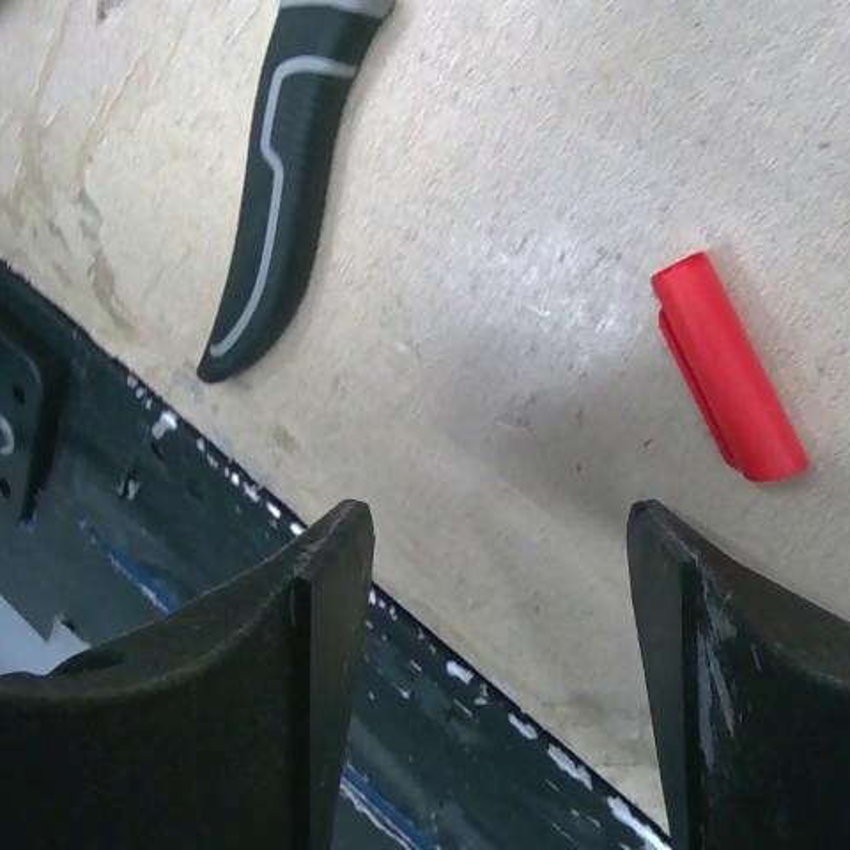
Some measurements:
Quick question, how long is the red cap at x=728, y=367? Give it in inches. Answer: 1.7 in
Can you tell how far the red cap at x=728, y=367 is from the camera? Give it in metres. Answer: 0.134 m
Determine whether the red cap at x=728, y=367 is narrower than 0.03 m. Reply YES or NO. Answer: YES
